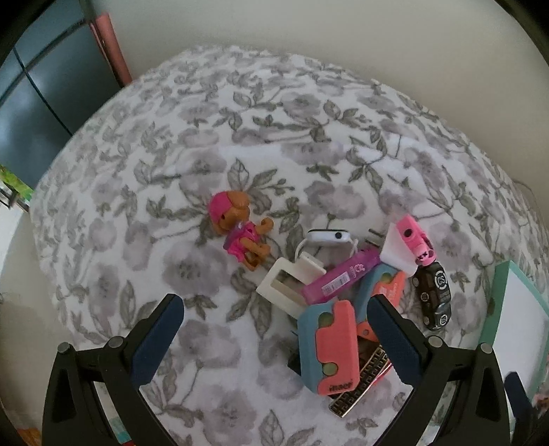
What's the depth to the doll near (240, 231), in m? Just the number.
0.18

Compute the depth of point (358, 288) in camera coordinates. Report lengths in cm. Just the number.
18

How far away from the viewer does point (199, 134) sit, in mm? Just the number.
281

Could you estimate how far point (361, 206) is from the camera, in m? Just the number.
0.22

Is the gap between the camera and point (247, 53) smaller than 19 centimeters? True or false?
false

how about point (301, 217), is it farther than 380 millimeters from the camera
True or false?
false

